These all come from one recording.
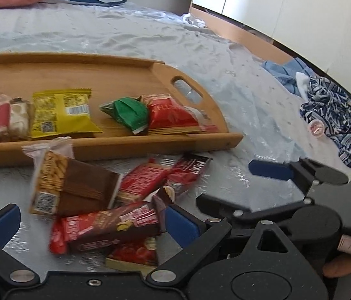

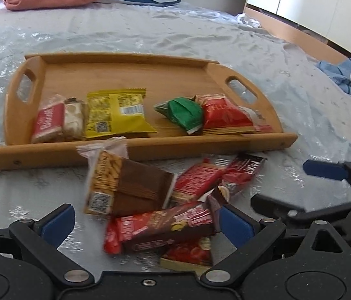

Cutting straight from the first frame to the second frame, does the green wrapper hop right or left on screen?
right

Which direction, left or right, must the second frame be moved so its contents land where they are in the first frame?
left

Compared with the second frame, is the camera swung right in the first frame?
yes

